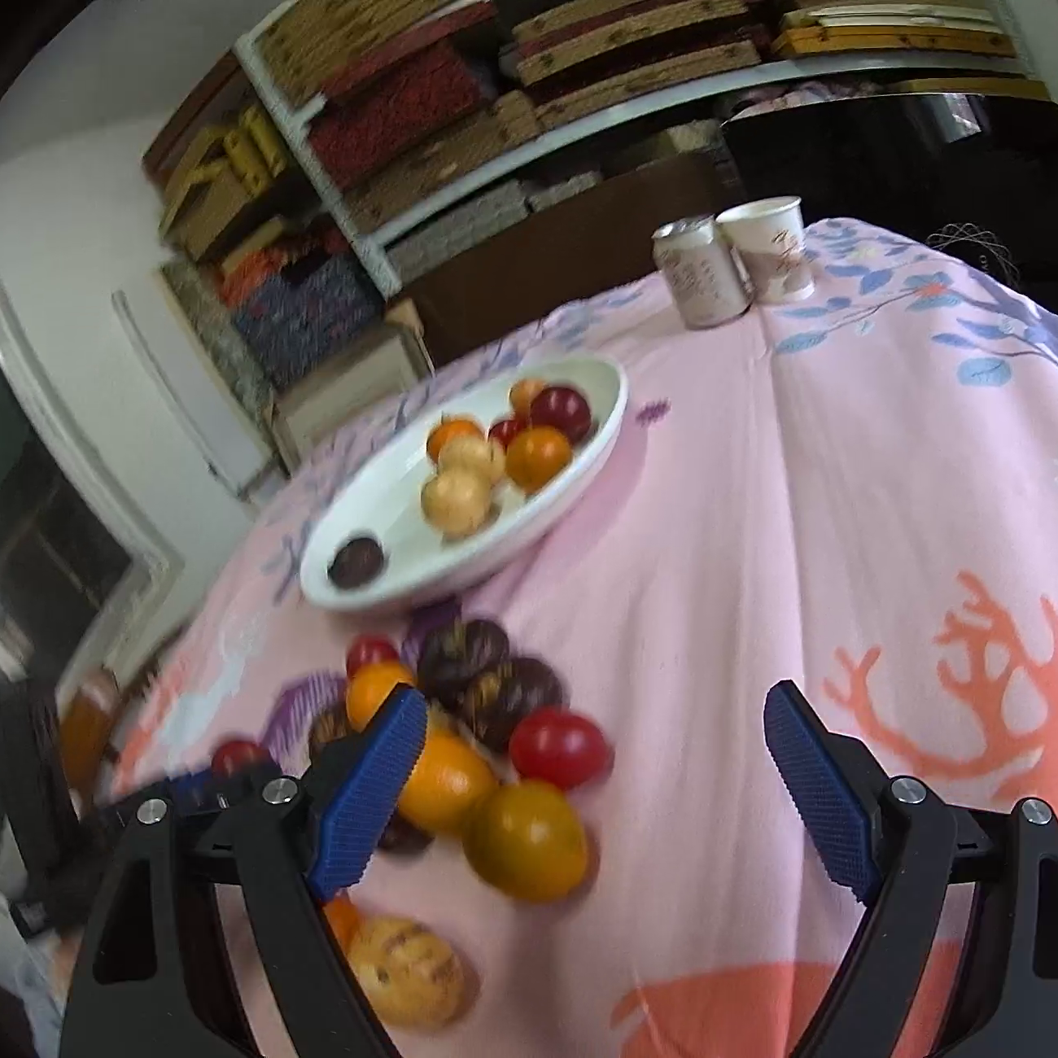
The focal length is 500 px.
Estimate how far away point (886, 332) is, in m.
0.25
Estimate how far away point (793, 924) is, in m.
0.10
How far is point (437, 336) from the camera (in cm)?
117.3
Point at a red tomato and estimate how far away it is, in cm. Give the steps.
Location: (560, 747)
Opposite edges: (513, 734), (611, 762)
Apparent size = √((611 - 513)² + (762 - 734)²) = 102 px
Real size ≈ 3.3 cm
Distance = focal length · real size / apparent size = 500 · 3.3 / 102 = 16.2 cm
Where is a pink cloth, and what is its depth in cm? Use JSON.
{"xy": [894, 494], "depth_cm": 17.5}
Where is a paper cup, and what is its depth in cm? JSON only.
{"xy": [763, 229], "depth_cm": 31.4}
